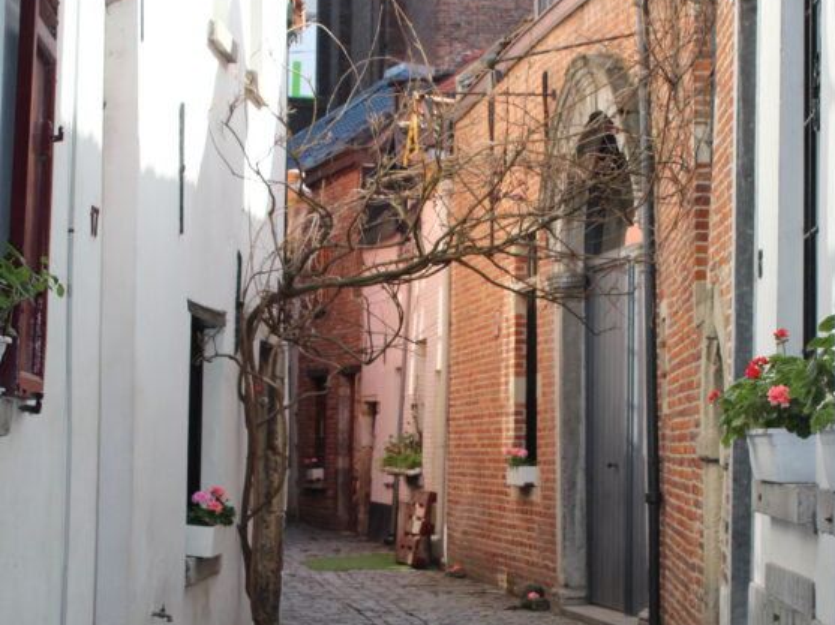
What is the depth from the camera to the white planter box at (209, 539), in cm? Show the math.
Opposite edges: (185, 541), (225, 541)
Actual span across the view ≈ 21.2 cm
Span in the image = 225 − 185 = 40 px
Focal length ≈ 1800 px
Depth = focal length × actual span / span in the image = 1800 × 21.2 / 40 = 954.0 cm
